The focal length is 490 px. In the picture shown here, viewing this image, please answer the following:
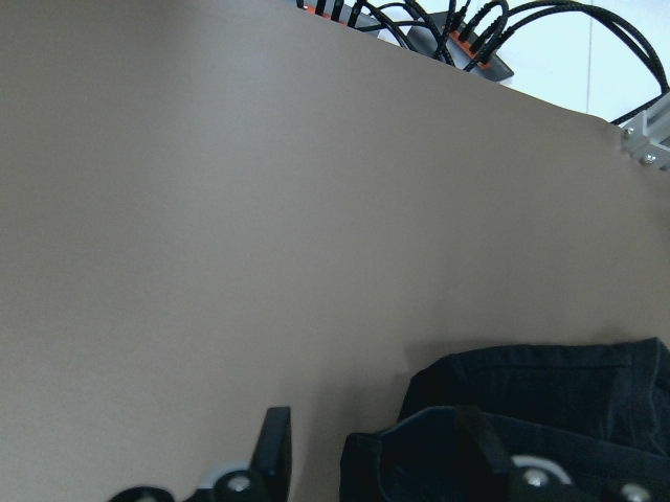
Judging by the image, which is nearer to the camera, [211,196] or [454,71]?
[211,196]

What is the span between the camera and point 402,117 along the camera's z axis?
34.5 cm

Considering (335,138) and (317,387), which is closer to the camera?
(317,387)

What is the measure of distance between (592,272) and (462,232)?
0.325ft

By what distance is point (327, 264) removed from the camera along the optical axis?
290 mm

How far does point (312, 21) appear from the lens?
353 mm

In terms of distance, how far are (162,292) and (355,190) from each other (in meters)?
0.133

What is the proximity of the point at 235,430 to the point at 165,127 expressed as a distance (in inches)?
7.23

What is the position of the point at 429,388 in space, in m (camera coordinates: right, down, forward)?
(0.054, 0.077, 0.278)

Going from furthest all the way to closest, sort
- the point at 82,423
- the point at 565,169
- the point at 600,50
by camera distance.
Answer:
the point at 600,50 → the point at 565,169 → the point at 82,423

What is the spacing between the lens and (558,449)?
27.4 centimetres

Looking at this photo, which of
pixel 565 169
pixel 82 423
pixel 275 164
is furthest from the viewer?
pixel 565 169

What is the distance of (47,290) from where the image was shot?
24.7 cm

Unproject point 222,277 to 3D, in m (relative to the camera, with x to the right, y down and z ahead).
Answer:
(-0.063, 0.013, 0.271)

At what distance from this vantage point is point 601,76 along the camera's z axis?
506mm

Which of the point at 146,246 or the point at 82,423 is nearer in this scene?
the point at 82,423

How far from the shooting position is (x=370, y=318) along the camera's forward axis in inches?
11.15

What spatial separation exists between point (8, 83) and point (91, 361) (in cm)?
18.0

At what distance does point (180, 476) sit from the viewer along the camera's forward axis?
22.7cm

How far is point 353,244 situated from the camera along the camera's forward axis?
0.299 meters

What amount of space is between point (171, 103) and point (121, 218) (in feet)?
0.277

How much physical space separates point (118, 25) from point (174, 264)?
17.0cm

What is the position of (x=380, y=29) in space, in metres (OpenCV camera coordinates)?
(0.039, -0.195, 0.423)
